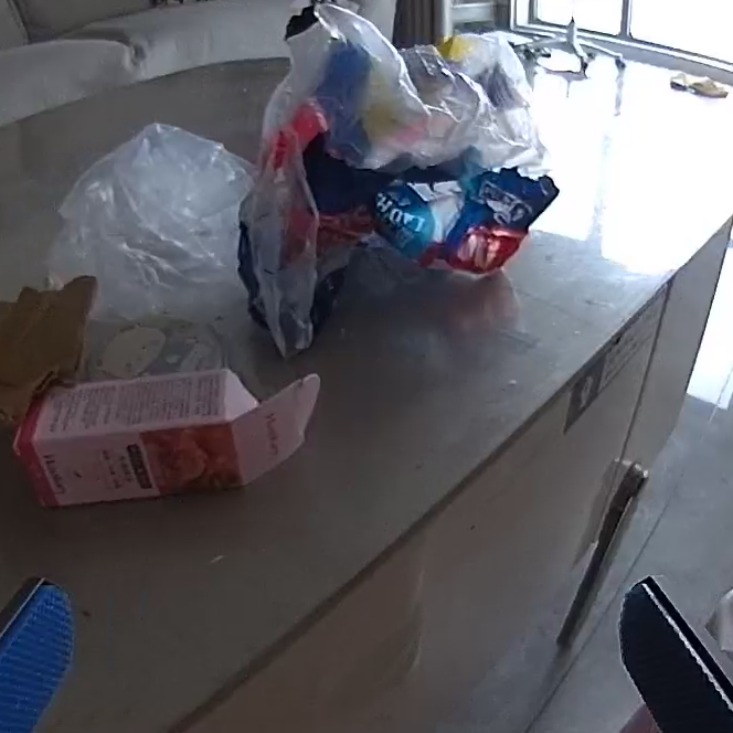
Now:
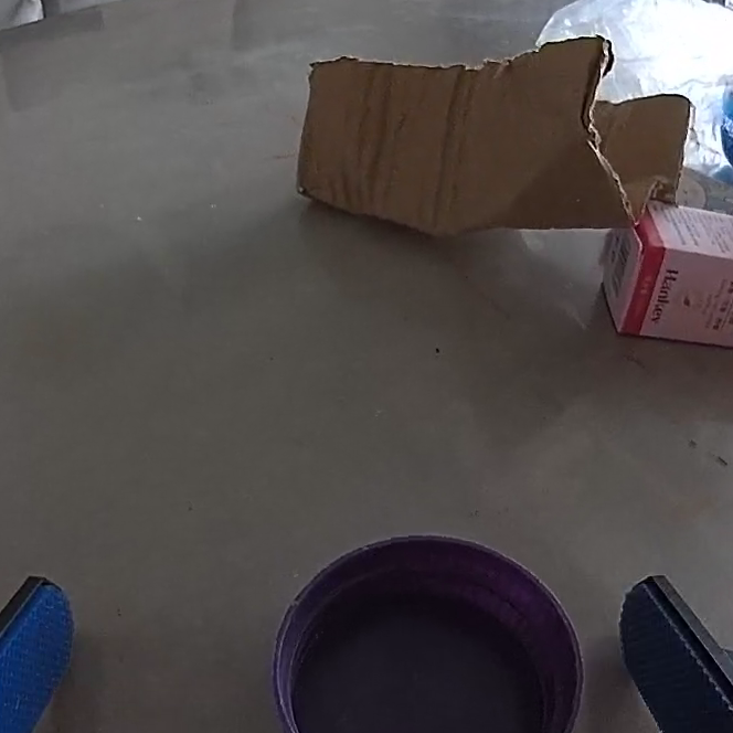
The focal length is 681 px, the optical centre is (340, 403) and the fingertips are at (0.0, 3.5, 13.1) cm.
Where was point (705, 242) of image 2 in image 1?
[76, 422]
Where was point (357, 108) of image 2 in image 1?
out of view
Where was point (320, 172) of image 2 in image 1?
out of view
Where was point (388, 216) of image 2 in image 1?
out of view
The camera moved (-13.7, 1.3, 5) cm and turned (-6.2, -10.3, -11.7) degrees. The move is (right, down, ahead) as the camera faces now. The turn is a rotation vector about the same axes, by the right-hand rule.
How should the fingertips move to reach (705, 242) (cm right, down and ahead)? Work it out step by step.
Match in image 1: (76, 422)
Lens distortion: too large to triangulate
Estimated depth ≈ 15.6 cm
Right of the camera ≈ 9.6 cm
Down from the camera ≈ -4.2 cm
Offset = (right, down, depth) − fingertips = (9.6, -4.2, 15.6) − (0.0, 3.5, 13.1) = (9.6, -7.7, 2.5) cm
Between the fingers? no
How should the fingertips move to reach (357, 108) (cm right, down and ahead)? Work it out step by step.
Match in image 1: out of view, so can't triangulate
Estimated depth ≈ 19.9 cm
Right of the camera ≈ 0.5 cm
Down from the camera ≈ -9.2 cm
Offset = (right, down, depth) − fingertips = (0.5, -9.2, 19.9) − (0.0, 3.5, 13.1) = (0.5, -12.7, 6.8) cm
Between the fingers? no
